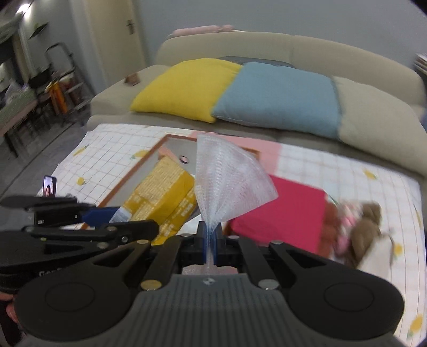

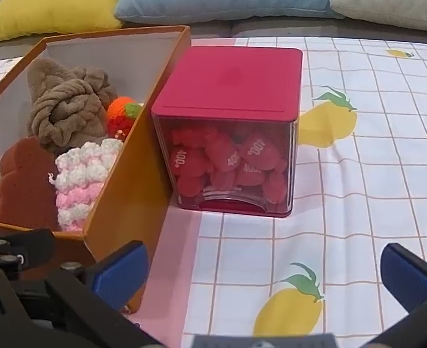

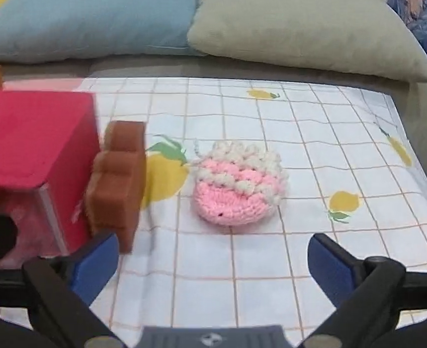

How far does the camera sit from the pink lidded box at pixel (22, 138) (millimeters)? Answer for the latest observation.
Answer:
The pink lidded box at pixel (22, 138) is at a depth of 234 mm.
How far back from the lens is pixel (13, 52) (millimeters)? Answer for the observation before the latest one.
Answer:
The photo places pixel (13, 52) at a depth of 743 mm.
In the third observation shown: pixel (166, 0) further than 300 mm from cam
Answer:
Yes.
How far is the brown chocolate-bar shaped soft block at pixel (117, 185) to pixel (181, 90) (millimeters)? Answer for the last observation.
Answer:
Between the brown chocolate-bar shaped soft block at pixel (117, 185) and pixel (181, 90), the distance is 285 mm.
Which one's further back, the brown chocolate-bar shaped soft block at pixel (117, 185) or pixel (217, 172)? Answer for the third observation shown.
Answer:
As for the brown chocolate-bar shaped soft block at pixel (117, 185) and pixel (217, 172), the farther away is pixel (217, 172).
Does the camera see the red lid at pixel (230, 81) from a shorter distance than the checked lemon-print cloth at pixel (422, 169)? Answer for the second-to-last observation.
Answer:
Yes.
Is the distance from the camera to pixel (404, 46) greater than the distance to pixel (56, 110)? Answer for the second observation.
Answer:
Yes.
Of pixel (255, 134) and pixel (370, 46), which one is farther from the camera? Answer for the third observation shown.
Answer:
Between pixel (255, 134) and pixel (370, 46), the one that lies farther from the camera is pixel (370, 46).
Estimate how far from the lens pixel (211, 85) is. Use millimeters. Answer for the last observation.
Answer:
From where the picture was taken, pixel (211, 85) is about 550 mm away.
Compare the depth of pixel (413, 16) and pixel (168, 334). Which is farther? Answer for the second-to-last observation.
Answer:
Of pixel (413, 16) and pixel (168, 334), the one farther from the camera is pixel (413, 16).
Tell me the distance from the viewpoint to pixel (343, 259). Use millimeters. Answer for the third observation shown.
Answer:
The range from the camera to pixel (343, 259) is 104 mm.
